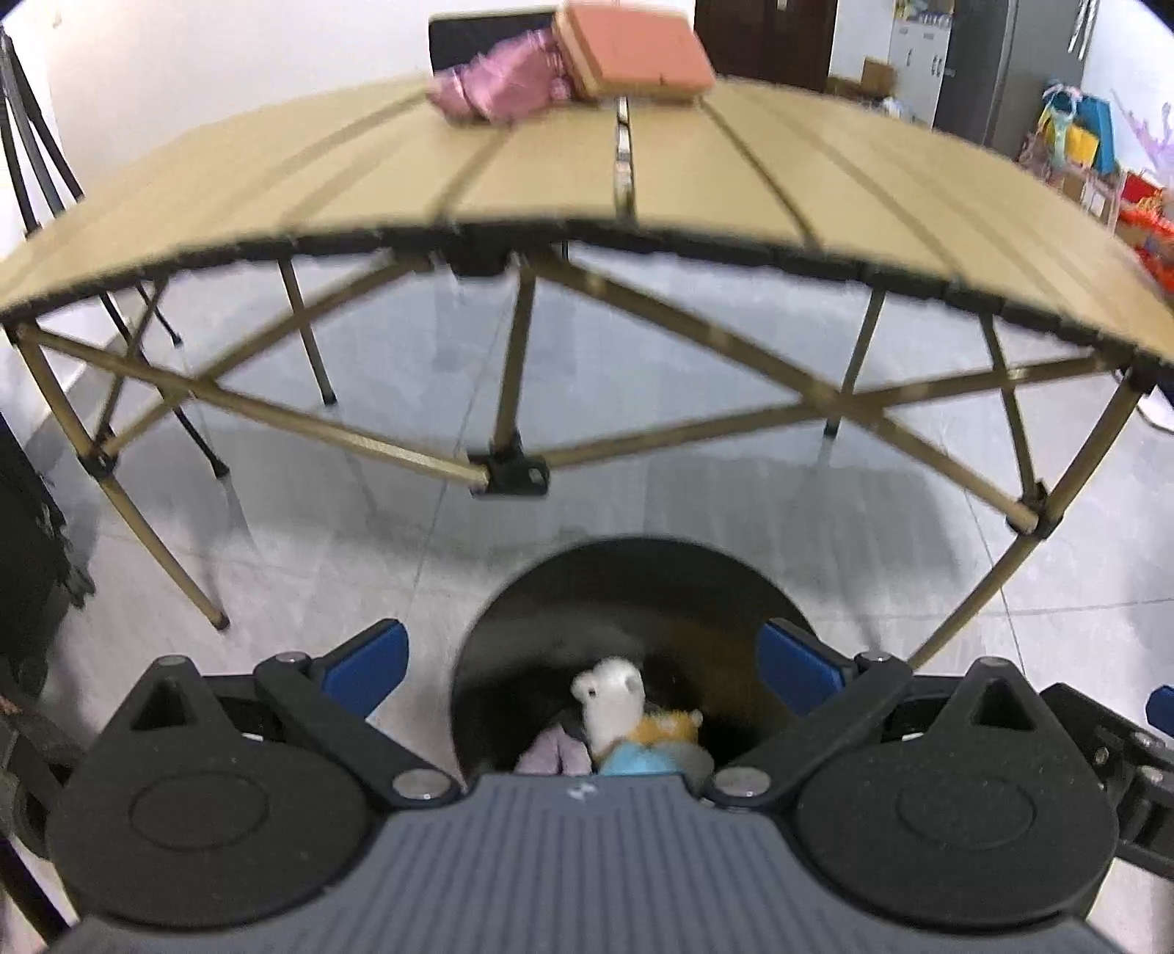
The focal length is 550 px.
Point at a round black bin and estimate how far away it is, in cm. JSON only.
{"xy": [679, 607], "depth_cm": 40.2}
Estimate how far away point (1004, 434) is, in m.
0.836
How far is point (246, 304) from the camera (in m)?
1.102
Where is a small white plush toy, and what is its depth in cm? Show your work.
Position in the image: (609, 690)
Edges: (582, 715), (644, 696)
Apparent size = sqrt((644 - 582)^2 + (715 - 696)^2) = 65 px
True size ≈ 5.7 cm
Distance = focal length * true size / apparent size = 550 * 5.7 / 65 = 48.2 cm
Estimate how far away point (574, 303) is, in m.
1.043
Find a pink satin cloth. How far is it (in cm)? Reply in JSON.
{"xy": [519, 78], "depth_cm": 23.4}
